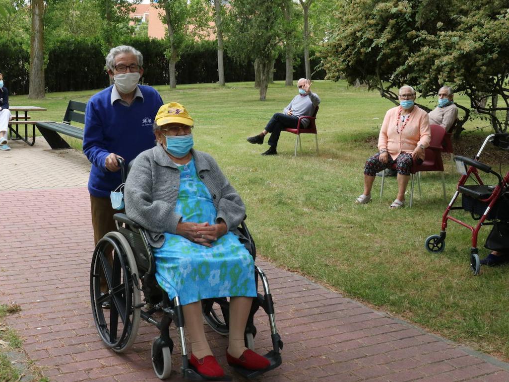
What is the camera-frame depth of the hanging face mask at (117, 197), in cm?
437.5
